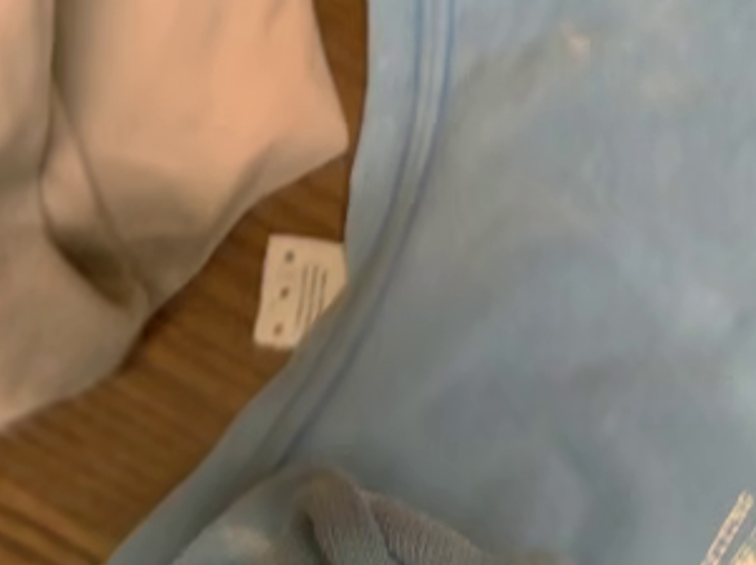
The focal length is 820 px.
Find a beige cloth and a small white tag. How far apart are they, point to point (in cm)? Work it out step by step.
Beige cloth: at (94, 96), depth ≈ 15.8 cm
Small white tag: at (305, 262), depth ≈ 19.6 cm
Offset across the image ≈ 4.4 cm
Depth offset = 19.6 - 15.8 = 3.8 cm
Straight-line distance = sqrt(offset across the image^2 + depth offset^2) = sqrt(4.4^2 + 3.8^2) = 5.8 cm
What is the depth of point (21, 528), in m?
0.186
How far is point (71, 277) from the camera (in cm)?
14.2
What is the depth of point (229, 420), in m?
0.192
